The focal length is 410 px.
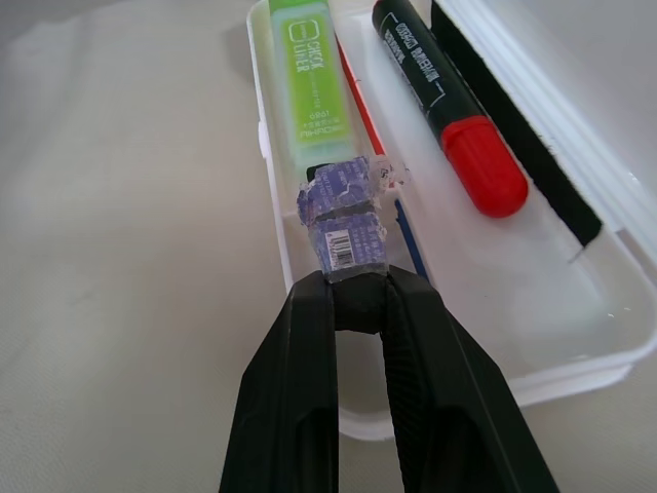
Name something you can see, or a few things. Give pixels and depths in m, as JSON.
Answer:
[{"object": "torn purple-and-white label", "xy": [345, 221], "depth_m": 0.095}]

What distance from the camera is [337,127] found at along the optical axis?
0.14 meters

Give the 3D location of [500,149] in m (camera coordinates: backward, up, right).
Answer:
(-0.132, 0.031, 0.058)

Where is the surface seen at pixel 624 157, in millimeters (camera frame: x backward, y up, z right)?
(-132, 29, 99)

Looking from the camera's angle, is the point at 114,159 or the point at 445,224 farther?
the point at 114,159

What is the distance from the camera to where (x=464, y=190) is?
0.467 feet

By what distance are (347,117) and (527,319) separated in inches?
3.54

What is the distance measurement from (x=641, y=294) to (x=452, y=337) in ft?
0.24

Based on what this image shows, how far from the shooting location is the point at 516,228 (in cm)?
13.0

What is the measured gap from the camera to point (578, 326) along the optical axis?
109mm

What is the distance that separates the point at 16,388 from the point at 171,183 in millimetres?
90

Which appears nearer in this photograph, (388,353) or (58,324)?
(388,353)

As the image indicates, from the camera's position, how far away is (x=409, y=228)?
13.6 cm

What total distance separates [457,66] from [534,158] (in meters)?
0.06

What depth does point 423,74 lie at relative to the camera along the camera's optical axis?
15.3 centimetres

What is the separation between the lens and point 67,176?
18.3 centimetres

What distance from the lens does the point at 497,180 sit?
0.13m

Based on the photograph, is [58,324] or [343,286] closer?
[343,286]
